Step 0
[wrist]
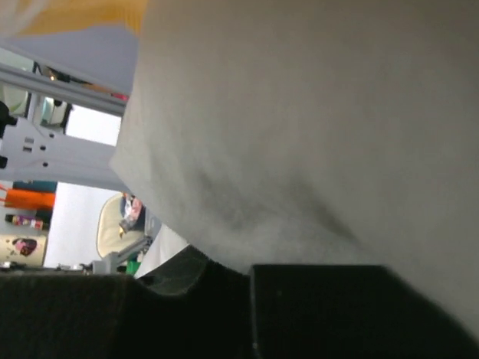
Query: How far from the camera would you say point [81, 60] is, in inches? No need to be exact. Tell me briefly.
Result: 26 inches.
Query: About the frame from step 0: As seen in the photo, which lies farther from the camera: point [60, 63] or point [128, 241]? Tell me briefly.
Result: The farther one is point [128, 241].
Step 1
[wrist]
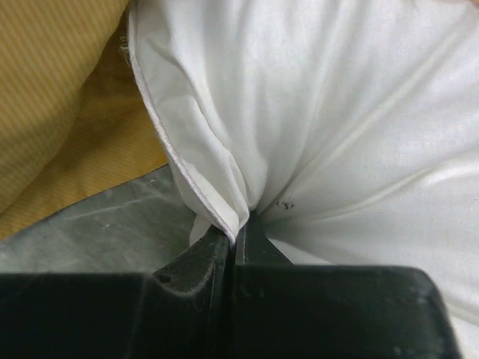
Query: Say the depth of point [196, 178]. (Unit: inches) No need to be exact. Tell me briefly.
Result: Estimated at 5 inches.
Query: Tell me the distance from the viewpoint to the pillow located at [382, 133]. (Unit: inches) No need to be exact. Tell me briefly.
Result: Around 5 inches.
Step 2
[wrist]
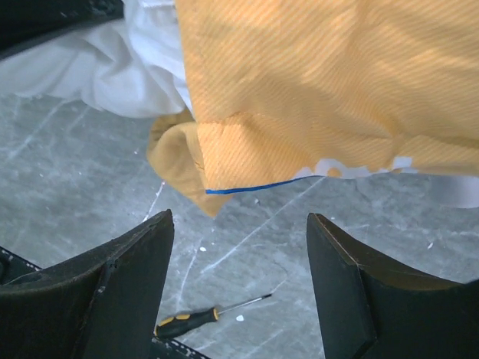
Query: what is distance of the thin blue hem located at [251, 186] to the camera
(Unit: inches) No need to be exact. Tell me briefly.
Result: Somewhere near 7 inches.
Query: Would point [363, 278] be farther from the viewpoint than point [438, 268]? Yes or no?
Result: No.
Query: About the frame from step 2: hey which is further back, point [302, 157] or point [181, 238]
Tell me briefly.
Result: I'd go with point [181, 238].
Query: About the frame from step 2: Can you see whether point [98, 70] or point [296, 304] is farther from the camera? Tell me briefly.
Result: Point [296, 304] is farther.
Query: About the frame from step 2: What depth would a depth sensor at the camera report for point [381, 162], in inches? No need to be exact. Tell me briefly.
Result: The camera is 7 inches from point [381, 162].
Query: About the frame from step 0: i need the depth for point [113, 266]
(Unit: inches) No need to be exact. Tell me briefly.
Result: Maybe 46 inches.
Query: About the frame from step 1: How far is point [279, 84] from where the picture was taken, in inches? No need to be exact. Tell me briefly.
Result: Maybe 5 inches.
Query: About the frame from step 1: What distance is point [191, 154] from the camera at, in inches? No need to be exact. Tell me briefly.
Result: It's roughly 5 inches from the lens.
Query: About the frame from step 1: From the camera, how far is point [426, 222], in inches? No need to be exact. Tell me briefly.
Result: That's 6 inches.
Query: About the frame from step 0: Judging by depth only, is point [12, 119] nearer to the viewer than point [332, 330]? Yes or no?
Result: No.
